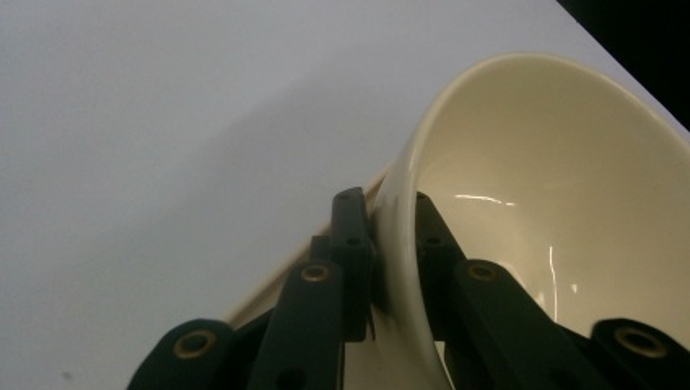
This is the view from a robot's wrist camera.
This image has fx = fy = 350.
Prompt: Tell me the distance between the spot at (624, 241) and the bowl near (562, 195).
Response: approx 22mm

Prompt: Depth to the bowl near (562, 195), please.
Response: The bowl near (562, 195) sits about 122mm away.

Prompt: What's the spatial distance between the spot at (547, 138) and the spot at (96, 43)?
Response: It comes to 158mm.

Prompt: Tell me how far into the scene the spot at (612, 205) sits, measured from the camera.
Response: Estimated at 111mm.

